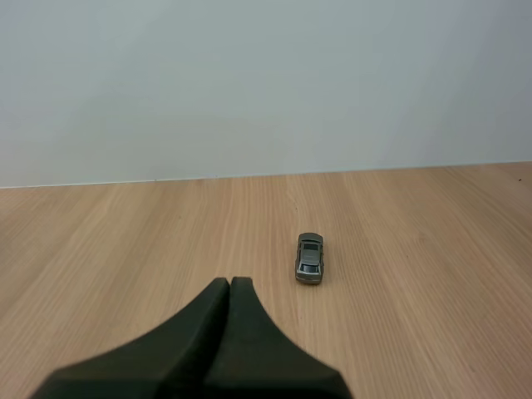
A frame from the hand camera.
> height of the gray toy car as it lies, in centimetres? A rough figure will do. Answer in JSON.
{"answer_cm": 2}
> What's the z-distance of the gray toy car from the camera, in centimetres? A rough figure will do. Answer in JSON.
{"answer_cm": 29}
